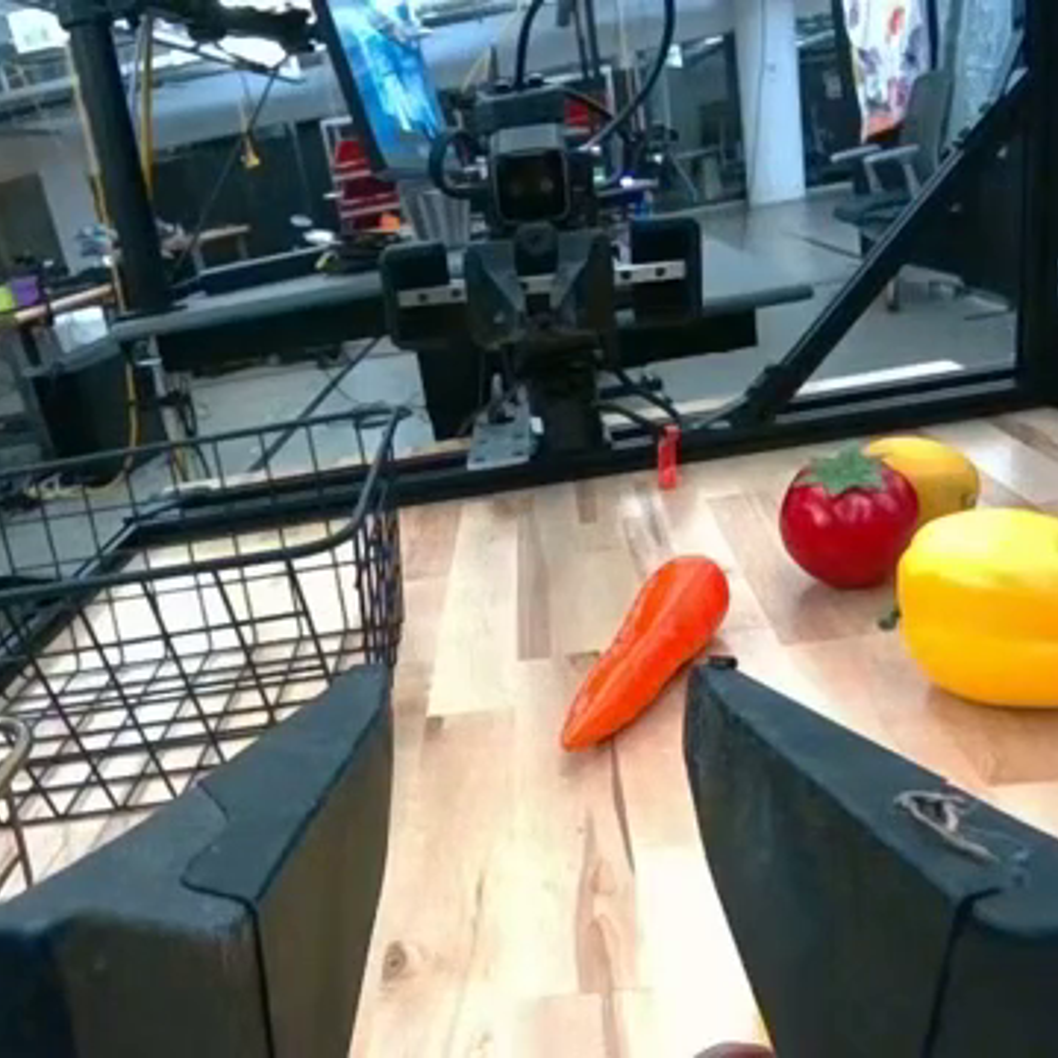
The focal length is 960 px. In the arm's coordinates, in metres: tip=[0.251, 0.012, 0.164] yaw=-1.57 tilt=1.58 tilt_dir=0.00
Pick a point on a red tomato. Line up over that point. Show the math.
Red tomato: pixel (847, 512)
Spot straight below the gripper: below the picture
Offset right in the picture ~ 0.167 m
Offset up in the picture ~ 0.363 m
Picture right, in the arm's axes = (cos(yaw), sin(yaw)) = (cos(-1.57), sin(-1.57)) = (0.001, -1.000)
Picture up, in the arm's axes = (-sin(yaw), cos(yaw)) = (1.000, 0.001)
Move = offset right * picture right + offset up * picture up = 0.167 * (0.001, -1.000) + 0.363 * (1.000, 0.001) = (0.363, -0.167) m
Target = tip + move = (0.251, 0.012) + (0.363, -0.167) = (0.614, -0.155) m
Distance to move = sqrt(0.363**2 + (-0.167)**2) = 0.400 m
Already lined up (within 0.02 m)? 0.400 >= 0.02, so no
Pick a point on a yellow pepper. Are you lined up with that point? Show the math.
Yellow pepper: pixel (1018, 586)
Spot straight below the gripper: below the picture
Offset right in the picture ~ 0.184 m
Offset up in the picture ~ 0.236 m
Picture right, in the arm's axes = (cos(yaw), sin(yaw)) = (cos(-1.57), sin(-1.57)) = (0.001, -1.000)
Picture up, in the arm's axes = (-sin(yaw), cos(yaw)) = (1.000, 0.001)
Move = offset right * picture right + offset up * picture up = 0.184 * (0.001, -1.000) + 0.236 * (1.000, 0.001) = (0.236, -0.184) m
Target = tip + move = (0.251, 0.012) + (0.236, -0.184) = (0.487, -0.172) m
Distance to move = sqrt(0.236**2 + (-0.184)**2) = 0.299 m
Lined up (within 0.02 m)? 0.299 >= 0.02, so no
